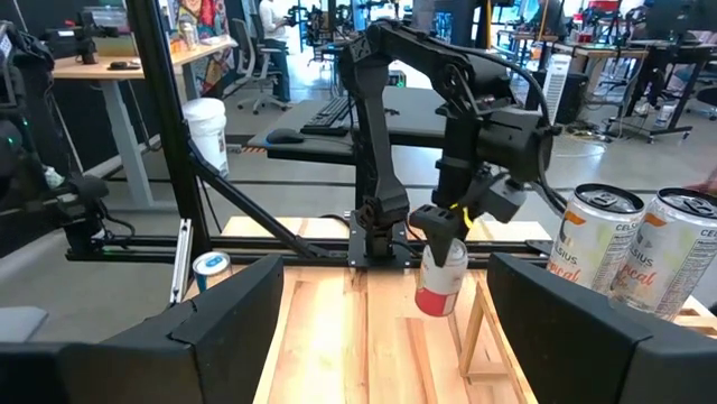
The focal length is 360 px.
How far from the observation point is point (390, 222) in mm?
687

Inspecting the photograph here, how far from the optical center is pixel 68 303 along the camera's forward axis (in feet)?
5.830

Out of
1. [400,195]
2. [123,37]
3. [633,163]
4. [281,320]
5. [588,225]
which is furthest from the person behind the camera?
[633,163]

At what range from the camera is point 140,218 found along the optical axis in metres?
2.443

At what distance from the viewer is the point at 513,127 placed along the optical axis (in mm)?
399

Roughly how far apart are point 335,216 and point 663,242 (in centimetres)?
67.4

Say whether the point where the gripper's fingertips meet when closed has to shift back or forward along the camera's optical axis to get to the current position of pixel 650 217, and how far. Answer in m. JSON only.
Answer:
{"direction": "forward", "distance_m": 0.216}

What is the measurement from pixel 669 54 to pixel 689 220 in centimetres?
498.6

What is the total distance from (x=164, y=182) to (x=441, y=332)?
287.0cm

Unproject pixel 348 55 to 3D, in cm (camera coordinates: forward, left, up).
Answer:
(58.0, 1.0, 23.9)

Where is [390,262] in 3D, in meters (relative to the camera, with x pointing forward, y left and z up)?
(0.726, -0.071, -0.116)

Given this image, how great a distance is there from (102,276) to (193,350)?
7.806 feet

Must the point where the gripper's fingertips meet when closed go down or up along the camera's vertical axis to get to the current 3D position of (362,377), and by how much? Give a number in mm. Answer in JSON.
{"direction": "down", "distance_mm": 233}

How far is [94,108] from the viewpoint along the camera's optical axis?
2.737 metres

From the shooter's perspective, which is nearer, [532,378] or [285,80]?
[532,378]

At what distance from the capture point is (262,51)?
14.574 feet

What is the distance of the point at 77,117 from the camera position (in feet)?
8.570

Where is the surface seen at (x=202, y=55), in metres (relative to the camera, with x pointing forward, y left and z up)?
(2.789, 1.191, 1.155)

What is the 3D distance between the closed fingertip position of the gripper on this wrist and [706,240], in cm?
34.4

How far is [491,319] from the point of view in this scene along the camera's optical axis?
40.9cm

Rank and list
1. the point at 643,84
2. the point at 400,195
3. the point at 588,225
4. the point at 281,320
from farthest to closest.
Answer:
1. the point at 643,84
2. the point at 400,195
3. the point at 281,320
4. the point at 588,225

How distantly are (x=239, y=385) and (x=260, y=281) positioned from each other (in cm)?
2.2

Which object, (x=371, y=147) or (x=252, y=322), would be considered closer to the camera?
(x=252, y=322)

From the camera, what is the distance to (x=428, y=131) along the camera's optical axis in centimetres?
107.8

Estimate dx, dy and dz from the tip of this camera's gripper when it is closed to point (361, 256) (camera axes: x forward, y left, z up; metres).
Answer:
(0.629, -0.002, -0.088)

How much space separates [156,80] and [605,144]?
4644 mm

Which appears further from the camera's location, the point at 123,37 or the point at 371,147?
the point at 123,37
